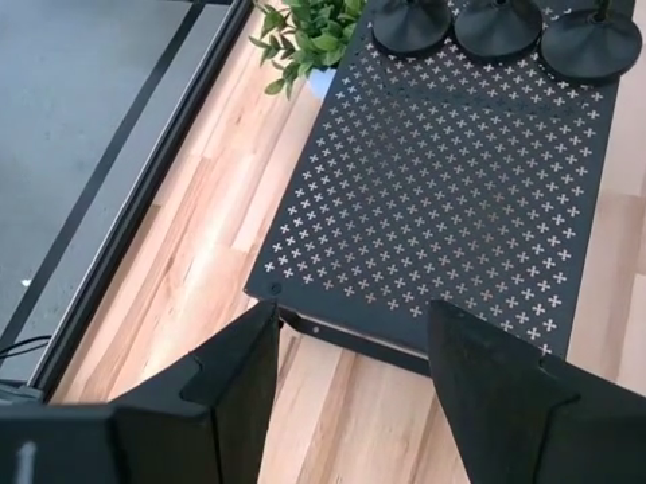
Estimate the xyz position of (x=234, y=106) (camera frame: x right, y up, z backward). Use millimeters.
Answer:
(-116, 177, -570)

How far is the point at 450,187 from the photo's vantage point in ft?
1.045

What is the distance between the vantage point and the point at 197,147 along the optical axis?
0.557m

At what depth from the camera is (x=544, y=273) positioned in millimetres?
279

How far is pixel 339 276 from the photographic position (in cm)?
30.7

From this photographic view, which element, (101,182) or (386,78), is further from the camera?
(101,182)

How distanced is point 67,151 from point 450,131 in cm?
189.4

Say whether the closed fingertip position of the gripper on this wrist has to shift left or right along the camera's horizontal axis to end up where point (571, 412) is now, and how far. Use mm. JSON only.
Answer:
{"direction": "right", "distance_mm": 24}

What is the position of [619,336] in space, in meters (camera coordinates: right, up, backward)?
(0.257, -0.082, -0.377)

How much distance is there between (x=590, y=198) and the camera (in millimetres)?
292

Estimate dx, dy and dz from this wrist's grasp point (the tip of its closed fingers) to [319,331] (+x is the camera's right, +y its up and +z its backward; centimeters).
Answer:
(-1.2, -6.7, -31.3)

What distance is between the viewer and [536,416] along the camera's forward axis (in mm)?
63

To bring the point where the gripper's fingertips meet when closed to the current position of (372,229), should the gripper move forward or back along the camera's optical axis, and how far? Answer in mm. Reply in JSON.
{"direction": "forward", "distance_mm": 208}

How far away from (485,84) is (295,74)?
0.628 feet

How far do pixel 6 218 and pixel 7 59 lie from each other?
3.109ft

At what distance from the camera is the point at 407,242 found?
1.008 ft

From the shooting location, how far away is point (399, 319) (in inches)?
11.25

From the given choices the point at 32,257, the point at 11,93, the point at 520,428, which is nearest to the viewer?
the point at 520,428

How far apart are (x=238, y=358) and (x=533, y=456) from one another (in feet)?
0.155

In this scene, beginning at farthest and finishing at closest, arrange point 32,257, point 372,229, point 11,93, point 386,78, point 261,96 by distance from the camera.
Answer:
1. point 11,93
2. point 32,257
3. point 261,96
4. point 386,78
5. point 372,229

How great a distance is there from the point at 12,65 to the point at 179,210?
2234 mm

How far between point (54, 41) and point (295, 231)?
2404 millimetres

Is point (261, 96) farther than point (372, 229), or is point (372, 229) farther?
point (261, 96)

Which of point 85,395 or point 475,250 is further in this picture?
point 85,395

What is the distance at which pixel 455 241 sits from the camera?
0.986 feet

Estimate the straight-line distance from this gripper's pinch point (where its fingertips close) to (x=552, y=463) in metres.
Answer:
0.056

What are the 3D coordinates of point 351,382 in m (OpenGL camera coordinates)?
(0.027, -0.132, -0.408)
